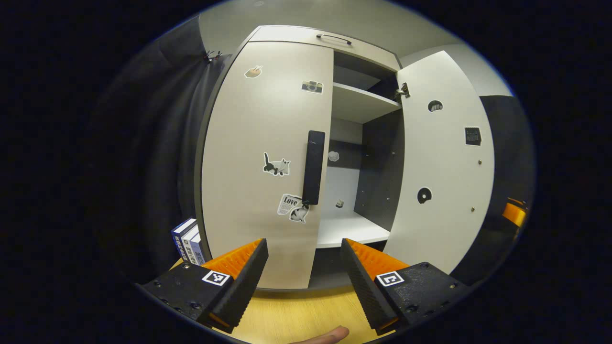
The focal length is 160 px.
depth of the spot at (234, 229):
28 cm.
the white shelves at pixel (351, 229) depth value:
43 cm.
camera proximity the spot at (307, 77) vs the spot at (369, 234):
The spot at (307, 77).
